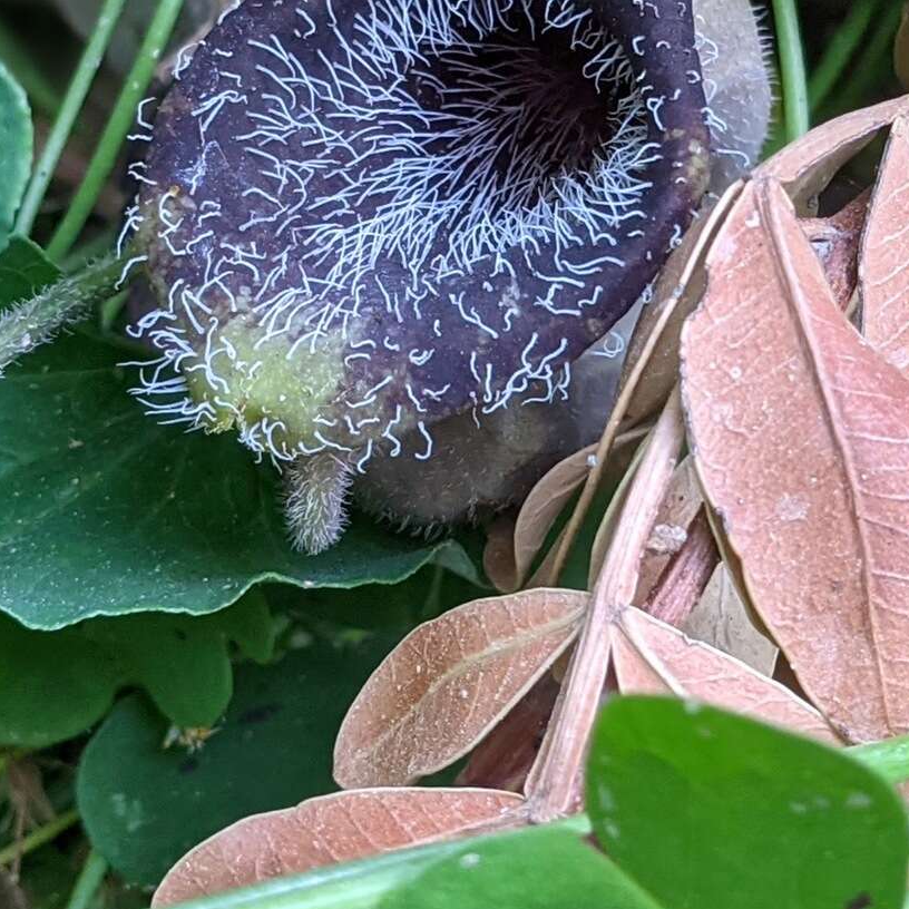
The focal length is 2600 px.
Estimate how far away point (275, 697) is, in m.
0.154
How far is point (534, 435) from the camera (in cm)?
14.1
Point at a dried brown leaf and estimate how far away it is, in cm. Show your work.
Location: (824, 475)
Edges: (738, 201), (901, 730)
Size in the image = √((901 - 738)² + (730 - 201)²) = 554 px
True size ≈ 2.6 cm
Depth = focal length · true size / size in the image = 2600 · 2.6 / 554 = 12.2 cm
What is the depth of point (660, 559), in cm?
13.0
